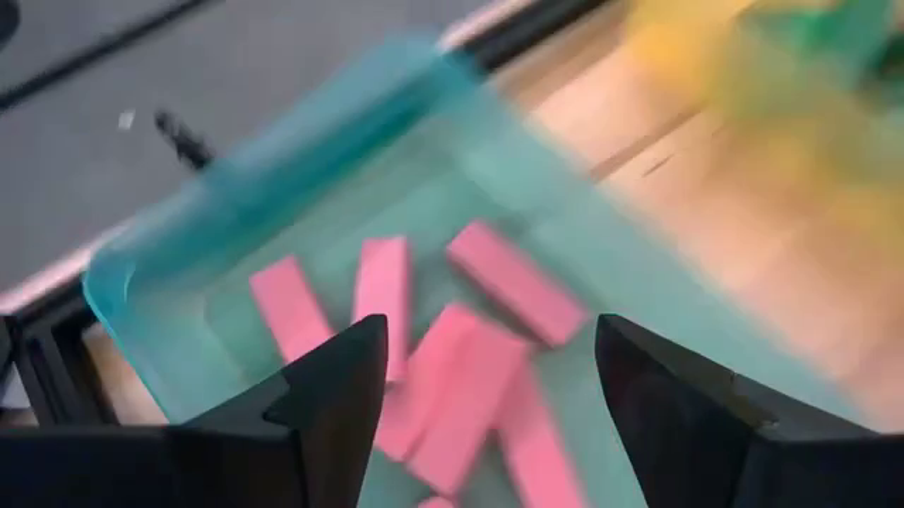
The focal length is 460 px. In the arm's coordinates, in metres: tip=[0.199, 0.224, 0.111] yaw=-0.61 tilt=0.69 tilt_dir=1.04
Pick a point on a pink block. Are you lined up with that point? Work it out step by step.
Pink block: pixel (490, 260)
Spot straight below the gripper: (495, 379)
Gap right in the picture ≈ -0.001 m
Gap up in the picture ≈ 0.060 m
Picture right, in the arm's axes = (cos(yaw), sin(yaw)) = (cos(-0.61), sin(-0.61)) = (0.820, -0.573)
Picture up, in the arm's axes = (-sin(yaw), cos(yaw)) = (0.573, 0.820)
Move = gap right × picture right + gap up × picture up = -0.001 × (0.820, -0.573) + 0.060 × (0.573, 0.820) = (0.034, 0.050) m
Goal = tip + move = (0.199, 0.224) + (0.034, 0.050) = (0.233, 0.274) m
Distance to move = √(0.034² + 0.050²) = 0.060 m
Lined up (within 0.02 m)? 0.060 ≥ 0.02, so no
